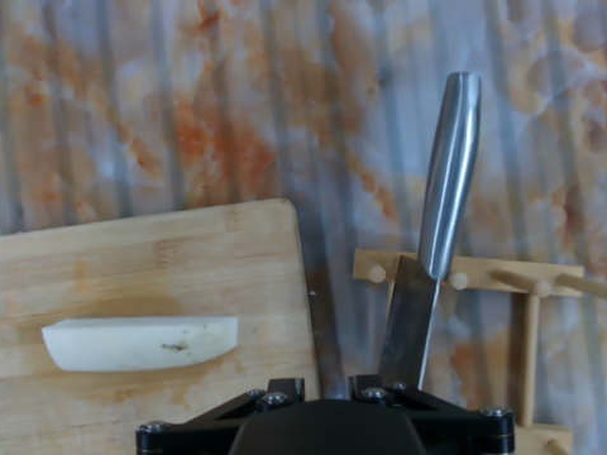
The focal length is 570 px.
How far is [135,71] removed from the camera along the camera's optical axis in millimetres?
427

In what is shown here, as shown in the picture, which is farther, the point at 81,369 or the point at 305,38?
the point at 305,38

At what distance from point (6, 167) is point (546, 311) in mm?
406

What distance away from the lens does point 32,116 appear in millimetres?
432

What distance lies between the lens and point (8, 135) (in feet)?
1.42

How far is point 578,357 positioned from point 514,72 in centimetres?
20.7

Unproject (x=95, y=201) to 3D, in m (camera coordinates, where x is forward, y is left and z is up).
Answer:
(0.427, 0.152, 0.019)

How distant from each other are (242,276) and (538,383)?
22.3 centimetres

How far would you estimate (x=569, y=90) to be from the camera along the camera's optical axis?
0.40 metres

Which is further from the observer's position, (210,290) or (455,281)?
(210,290)

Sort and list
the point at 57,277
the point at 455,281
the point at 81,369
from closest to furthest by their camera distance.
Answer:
the point at 455,281 < the point at 81,369 < the point at 57,277

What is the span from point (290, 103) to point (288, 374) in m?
0.19

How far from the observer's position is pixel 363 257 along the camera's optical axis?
0.40 meters

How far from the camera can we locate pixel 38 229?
429mm

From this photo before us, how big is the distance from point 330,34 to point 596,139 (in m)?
0.20

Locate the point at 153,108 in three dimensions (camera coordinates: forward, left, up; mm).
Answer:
(425, 109, 87)

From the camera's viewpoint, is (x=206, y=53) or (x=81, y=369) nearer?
(x=81, y=369)

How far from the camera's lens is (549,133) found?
0.40 metres

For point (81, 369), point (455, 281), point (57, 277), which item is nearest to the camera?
point (455, 281)

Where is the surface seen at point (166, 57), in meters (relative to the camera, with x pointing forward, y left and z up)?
(0.425, 0.100, 0.124)

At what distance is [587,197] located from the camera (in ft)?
1.31

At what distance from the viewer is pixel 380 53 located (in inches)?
16.26

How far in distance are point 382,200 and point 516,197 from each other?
0.10 metres
